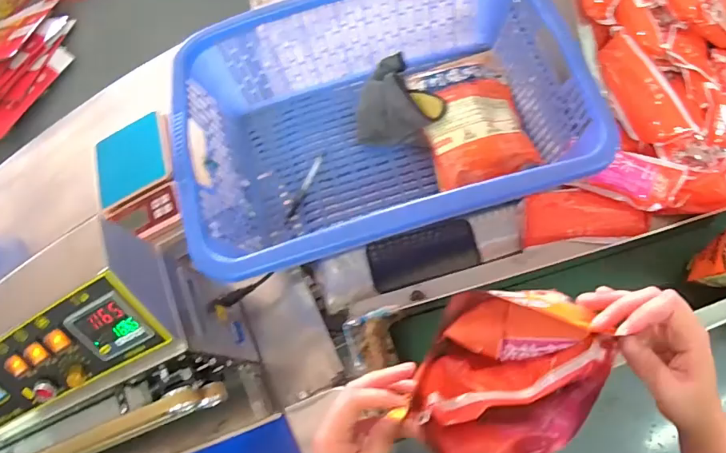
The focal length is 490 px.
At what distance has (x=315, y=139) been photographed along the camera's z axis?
0.85 metres

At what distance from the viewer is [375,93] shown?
806 mm

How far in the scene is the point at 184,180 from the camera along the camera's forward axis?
62.0 cm

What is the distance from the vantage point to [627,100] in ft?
2.25

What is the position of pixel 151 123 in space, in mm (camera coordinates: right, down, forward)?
(-384, -191, 819)

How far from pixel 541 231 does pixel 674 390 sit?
17.79 inches

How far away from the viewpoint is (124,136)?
80.9cm

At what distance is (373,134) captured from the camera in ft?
2.58

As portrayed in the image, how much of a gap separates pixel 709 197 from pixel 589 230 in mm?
211

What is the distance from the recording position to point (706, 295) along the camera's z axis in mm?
607

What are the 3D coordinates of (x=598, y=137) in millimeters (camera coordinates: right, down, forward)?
(298, -122, 575)

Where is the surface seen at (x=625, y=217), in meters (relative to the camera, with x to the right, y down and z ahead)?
(0.405, -0.022, 0.687)

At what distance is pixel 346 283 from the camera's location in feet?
2.46

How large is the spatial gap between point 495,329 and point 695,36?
685 mm

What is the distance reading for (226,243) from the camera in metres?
0.66
